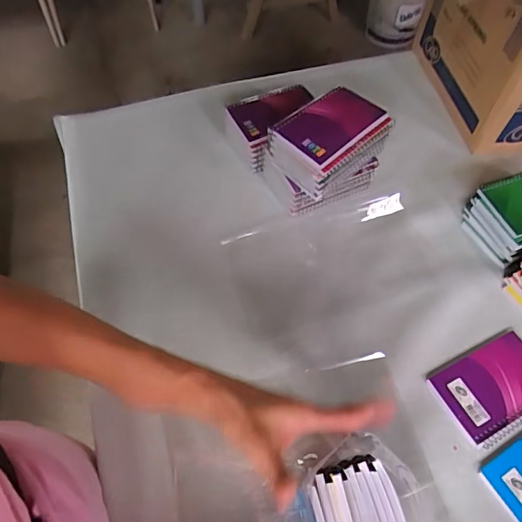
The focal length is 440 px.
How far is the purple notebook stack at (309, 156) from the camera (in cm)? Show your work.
Edge pixels: (224, 124), (394, 124)
True span ≈ 23.7 cm
Span in the image = 394 - 224 = 170 px
Depth = focal length * true span / span in the image = 440 * 23.7 / 170 = 61.3 cm
